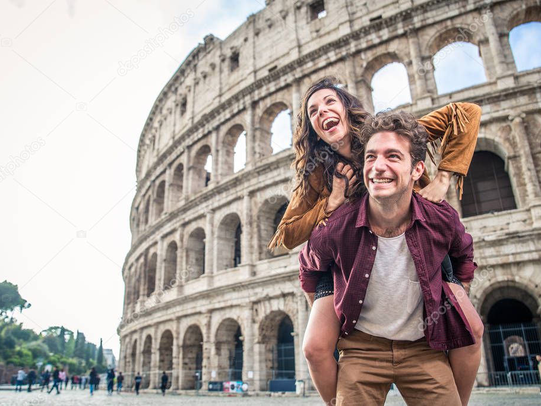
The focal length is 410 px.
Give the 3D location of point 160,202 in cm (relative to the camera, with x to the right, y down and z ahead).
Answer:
(-664, -4, 2470)

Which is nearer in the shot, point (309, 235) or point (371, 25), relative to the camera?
point (309, 235)

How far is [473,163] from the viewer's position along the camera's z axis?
13.6 meters

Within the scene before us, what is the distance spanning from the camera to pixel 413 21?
1488 cm

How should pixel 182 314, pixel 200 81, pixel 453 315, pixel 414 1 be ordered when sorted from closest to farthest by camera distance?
pixel 453 315
pixel 414 1
pixel 182 314
pixel 200 81

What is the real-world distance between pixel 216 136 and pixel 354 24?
7.82m

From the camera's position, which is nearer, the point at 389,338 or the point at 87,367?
the point at 389,338

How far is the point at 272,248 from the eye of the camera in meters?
2.38

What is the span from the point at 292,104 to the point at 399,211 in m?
15.8

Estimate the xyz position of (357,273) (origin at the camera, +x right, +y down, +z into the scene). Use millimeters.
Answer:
(361, 292, 1691)

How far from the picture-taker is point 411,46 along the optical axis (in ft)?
48.1

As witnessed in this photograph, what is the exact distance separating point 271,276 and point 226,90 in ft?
33.1

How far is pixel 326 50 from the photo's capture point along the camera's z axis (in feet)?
53.8

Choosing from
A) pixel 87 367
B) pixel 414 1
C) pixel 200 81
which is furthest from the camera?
pixel 87 367

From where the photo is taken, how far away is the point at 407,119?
1.76 m

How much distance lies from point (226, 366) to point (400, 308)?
1563 cm

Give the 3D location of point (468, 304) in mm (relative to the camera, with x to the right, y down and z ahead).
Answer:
(860, 442, 1777)

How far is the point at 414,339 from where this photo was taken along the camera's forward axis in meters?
1.73

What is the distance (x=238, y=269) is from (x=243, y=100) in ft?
25.4

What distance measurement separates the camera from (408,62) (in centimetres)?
1472

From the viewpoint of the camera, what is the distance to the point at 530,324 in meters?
12.3

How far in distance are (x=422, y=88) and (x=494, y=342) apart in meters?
8.57

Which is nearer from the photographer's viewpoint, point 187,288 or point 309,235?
point 309,235
